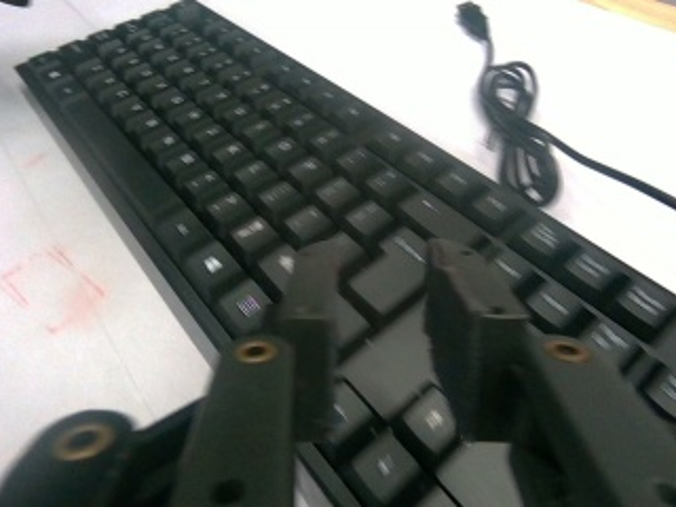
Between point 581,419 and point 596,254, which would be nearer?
point 581,419

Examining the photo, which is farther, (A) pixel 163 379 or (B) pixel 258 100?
(B) pixel 258 100

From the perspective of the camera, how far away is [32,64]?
27.2cm

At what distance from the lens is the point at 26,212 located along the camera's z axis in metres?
0.217

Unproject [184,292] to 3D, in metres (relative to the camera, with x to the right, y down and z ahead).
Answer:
(-0.056, 0.014, 0.168)

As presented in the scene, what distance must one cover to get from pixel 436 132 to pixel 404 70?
6.5cm

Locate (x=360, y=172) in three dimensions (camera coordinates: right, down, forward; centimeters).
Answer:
(0.9, -3.4, 19.3)

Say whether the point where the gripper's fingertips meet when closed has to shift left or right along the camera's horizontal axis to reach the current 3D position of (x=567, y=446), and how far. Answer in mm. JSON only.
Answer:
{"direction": "right", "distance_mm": 18}

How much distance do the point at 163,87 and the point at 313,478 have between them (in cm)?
21.1

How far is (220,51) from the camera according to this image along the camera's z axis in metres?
0.270

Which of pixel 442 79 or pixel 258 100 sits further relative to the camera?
pixel 442 79

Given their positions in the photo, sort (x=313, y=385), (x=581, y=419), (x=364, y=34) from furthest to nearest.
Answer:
(x=364, y=34) → (x=313, y=385) → (x=581, y=419)

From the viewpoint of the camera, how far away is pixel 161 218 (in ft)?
0.609

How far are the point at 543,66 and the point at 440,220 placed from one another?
0.180 m

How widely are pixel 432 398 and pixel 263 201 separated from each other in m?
0.100

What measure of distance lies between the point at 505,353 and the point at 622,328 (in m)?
0.091

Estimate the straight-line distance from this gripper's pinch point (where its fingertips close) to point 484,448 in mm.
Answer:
57

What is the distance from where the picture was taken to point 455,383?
0.272 ft

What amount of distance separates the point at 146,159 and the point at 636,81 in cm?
28.4

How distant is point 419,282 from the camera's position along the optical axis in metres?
0.156

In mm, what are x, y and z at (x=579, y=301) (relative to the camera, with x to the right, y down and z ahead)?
(79, 16, 149)

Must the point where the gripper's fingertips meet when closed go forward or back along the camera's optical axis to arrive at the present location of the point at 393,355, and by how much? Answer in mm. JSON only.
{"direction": "forward", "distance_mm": 32}

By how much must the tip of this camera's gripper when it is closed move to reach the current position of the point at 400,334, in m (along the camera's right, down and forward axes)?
(0.011, 0.018, 0.037)

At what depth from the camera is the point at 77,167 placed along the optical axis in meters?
0.237

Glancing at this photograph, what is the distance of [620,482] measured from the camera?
0.152ft

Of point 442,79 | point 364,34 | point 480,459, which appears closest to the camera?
point 480,459

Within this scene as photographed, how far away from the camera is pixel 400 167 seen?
0.649 ft
